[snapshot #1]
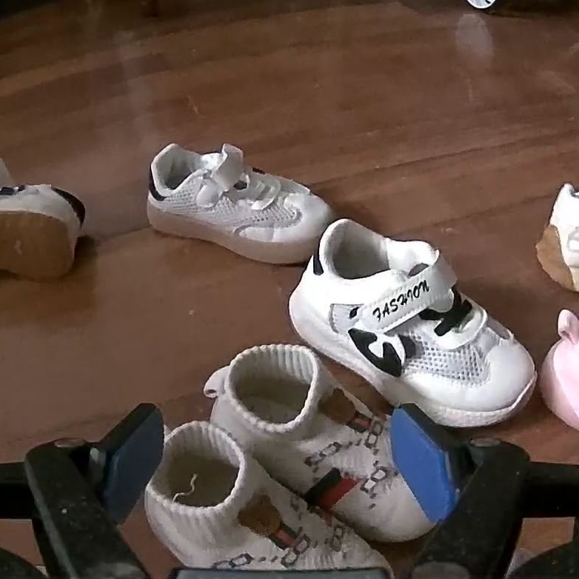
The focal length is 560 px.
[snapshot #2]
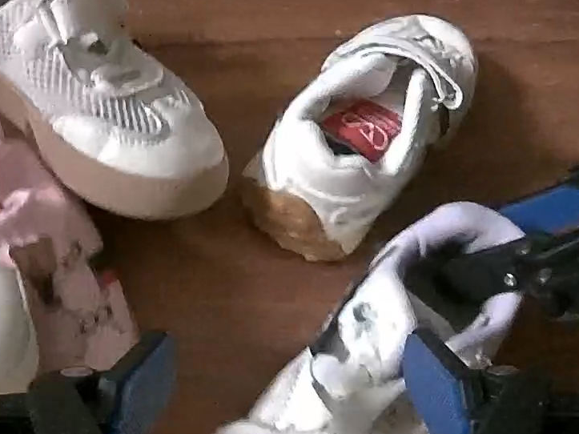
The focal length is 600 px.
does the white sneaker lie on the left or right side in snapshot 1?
Right.
